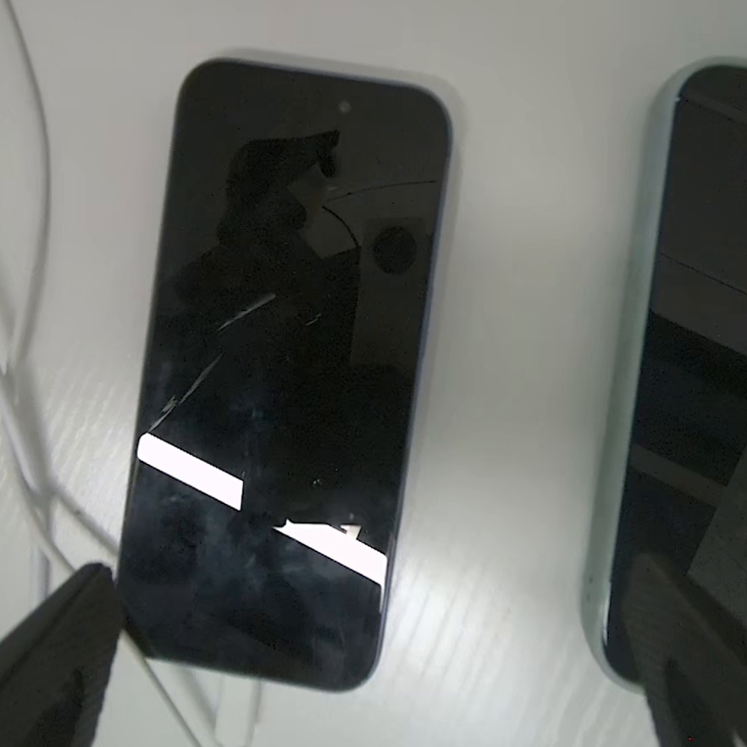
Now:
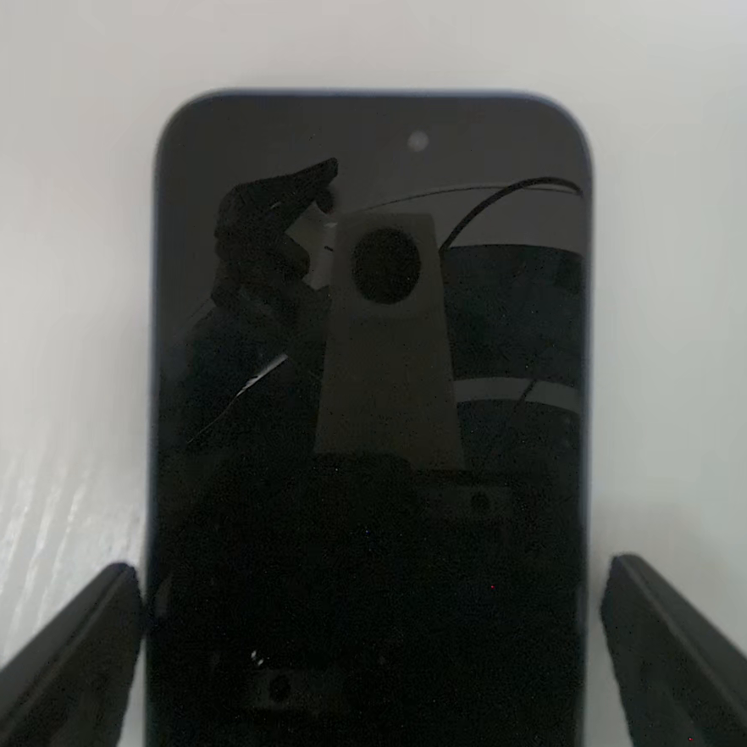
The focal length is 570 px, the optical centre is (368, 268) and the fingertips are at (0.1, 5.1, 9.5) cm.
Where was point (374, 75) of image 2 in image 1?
[334, 64]
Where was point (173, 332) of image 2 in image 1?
[180, 259]
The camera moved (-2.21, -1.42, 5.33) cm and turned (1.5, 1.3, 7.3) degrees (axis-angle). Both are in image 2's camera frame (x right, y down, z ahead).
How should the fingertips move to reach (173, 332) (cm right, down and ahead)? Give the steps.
Match in image 1: (180, 259)
Lens distortion: small, but non-square pixels can throw off triangulation
Depth by eye ≈ 9.5 cm
Right of the camera = (x − centre x) × depth / focal length = (173 − 368) × 9.5 / 570 = -3.2 cm
Down from the camera = (y − centre y) × depth / focal length = (332 − 268) × 9.5 / 570 = 1.1 cm
Offset = (right, down, depth) − fingertips = (-3.2, 1.1, 9.5) − (0.1, 5.1, 9.5) = (-3.3, -4.0, 0.0) cm
Between the fingers? no
